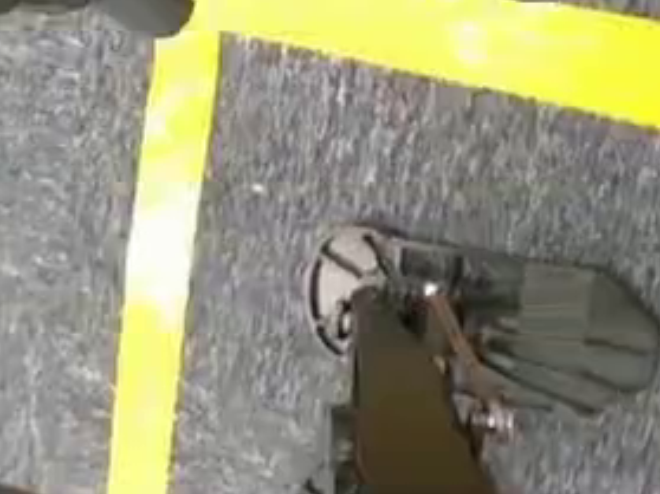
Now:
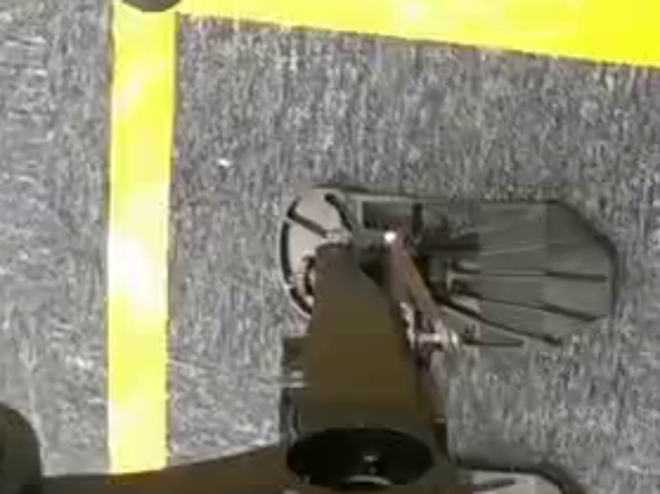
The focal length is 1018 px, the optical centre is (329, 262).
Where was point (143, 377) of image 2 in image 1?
[151, 394]
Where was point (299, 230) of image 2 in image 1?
[332, 267]
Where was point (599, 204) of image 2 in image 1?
[647, 274]
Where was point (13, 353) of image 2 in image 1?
[17, 356]
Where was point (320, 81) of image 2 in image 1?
[368, 116]
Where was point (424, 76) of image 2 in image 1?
[477, 124]
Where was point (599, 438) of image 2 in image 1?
out of view
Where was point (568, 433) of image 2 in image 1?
out of view
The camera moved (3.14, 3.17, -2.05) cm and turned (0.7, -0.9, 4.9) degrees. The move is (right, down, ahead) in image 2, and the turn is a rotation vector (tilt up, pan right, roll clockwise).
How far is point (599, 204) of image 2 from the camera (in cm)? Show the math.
In image 1: (647, 274)
Lens distortion: small
Corrected for the turn = (647, 274) rotated by (-0.7, 0.9, -4.9) degrees = (665, 258)
Shift in x = 665 − 599 = 66 px
Pixels from centre = 665 − 329 = 336 px
Depth = (focal length × move right − pixels from centre × move ahead) / shift = (1018 × 3.14 − 336 × (-2.05)) / 66 = (3196.52 − (-688.8)) / 66 = 3885.32 / 66 = 58.9 cm
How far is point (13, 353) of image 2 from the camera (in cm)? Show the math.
In image 1: (17, 356)
Lens distortion: small
Corrected for the turn = (17, 356) rotated by (-0.7, 0.9, -4.9) degrees = (44, 394)
Shift in y = 394 − 353 = 41 px
Pixels from centre = 394 − 262 = 132 px
Depth = (focal length × move down − pixels from centre × move ahead) / shift = (1018 × 3.17 − 132 × (-2.05)) / 41 = (3227.06 − (-270.6)) / 41 = 3497.66 / 41 = 85.3 cm
